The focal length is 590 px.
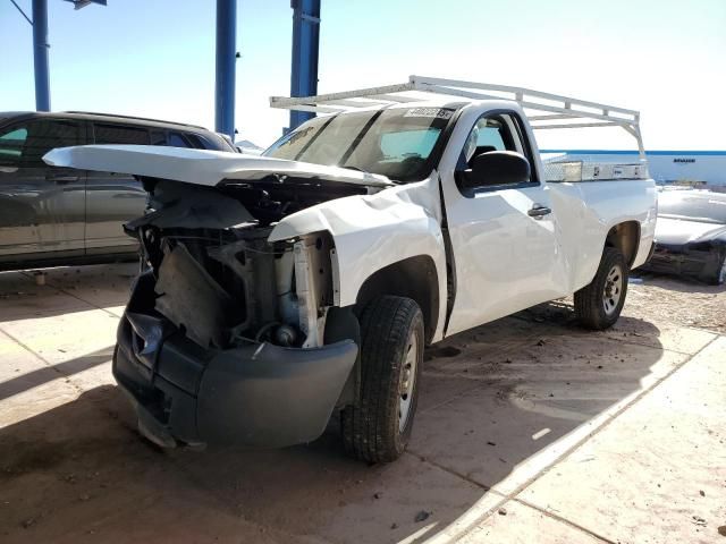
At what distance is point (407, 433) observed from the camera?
10.6 feet

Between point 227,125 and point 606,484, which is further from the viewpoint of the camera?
point 227,125

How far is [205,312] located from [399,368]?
0.97m

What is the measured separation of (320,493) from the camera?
285cm

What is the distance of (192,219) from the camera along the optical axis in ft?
8.32

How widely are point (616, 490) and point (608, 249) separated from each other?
3238 millimetres

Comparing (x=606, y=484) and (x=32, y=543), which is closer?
(x=32, y=543)

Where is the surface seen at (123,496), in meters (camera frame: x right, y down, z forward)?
(-1.12, 1.05, 2.78)

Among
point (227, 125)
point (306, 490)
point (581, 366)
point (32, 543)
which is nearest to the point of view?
point (32, 543)

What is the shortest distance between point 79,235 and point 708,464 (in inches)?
240

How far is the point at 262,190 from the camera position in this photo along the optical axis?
291 cm

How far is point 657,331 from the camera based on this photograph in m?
6.06

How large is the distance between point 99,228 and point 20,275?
1.72m

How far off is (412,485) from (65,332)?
3705 millimetres

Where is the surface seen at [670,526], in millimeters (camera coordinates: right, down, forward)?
(1401, 1159, 2705)

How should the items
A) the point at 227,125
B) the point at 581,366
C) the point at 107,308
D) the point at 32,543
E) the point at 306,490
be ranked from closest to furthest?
the point at 32,543 → the point at 306,490 → the point at 581,366 → the point at 107,308 → the point at 227,125

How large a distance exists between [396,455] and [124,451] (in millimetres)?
1471

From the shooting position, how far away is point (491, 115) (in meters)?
4.20

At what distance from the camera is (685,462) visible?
3.29 metres

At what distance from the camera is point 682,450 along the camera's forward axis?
343cm

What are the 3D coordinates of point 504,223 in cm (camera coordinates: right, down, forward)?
(93, -32, 390)

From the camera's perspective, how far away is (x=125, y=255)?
698 centimetres

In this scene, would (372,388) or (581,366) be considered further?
(581,366)
